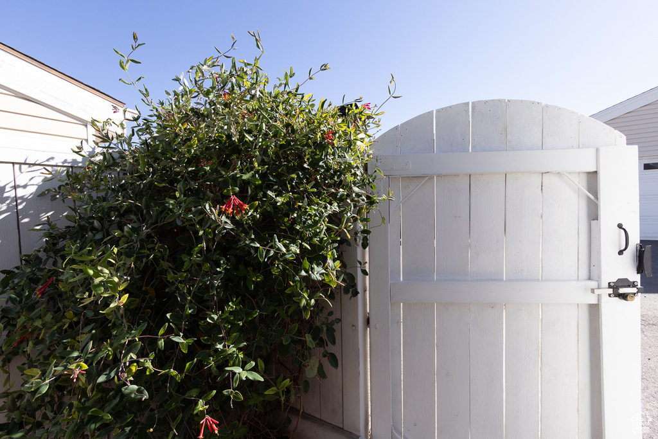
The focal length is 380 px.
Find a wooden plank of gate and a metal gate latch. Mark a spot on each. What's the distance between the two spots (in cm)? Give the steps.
Wooden plank of gate: at (489, 162), depth ≈ 144.7 cm
Metal gate latch: at (621, 290), depth ≈ 142.7 cm
Offset across the image ≈ 68.9 cm
Depth offset = 144.7 - 142.7 = 2.0 cm
Distance = √(offset across the image² + depth offset²) = √(68.9² + 2.0²) = 68.9 cm
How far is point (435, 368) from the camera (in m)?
1.522
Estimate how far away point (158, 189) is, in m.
1.166
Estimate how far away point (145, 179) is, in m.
1.147
